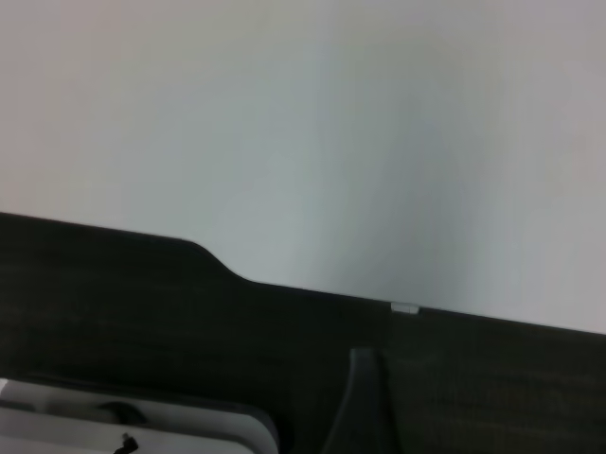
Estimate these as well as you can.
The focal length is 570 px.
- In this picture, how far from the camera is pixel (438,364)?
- roughly 0.877 m
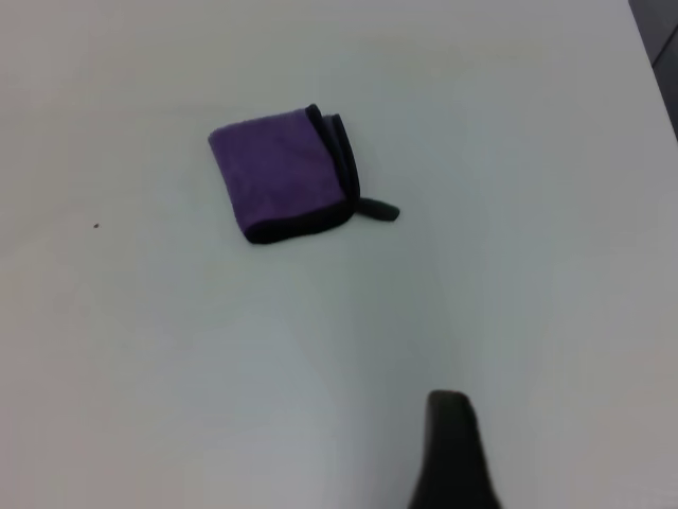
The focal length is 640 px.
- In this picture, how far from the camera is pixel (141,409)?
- roughly 0.495 m
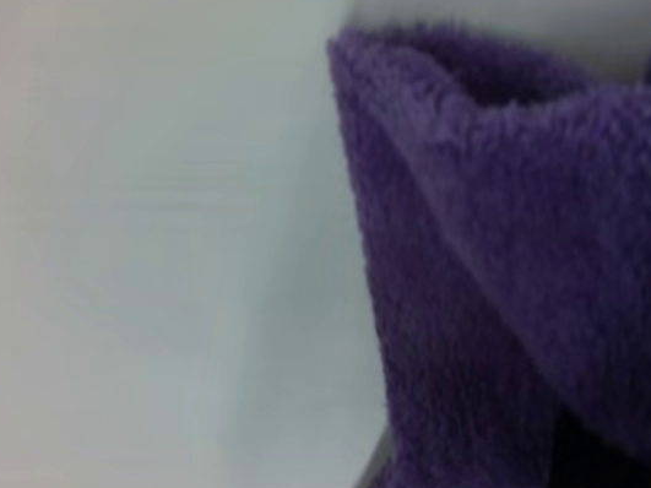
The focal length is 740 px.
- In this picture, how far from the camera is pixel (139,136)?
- roughly 0.127 m
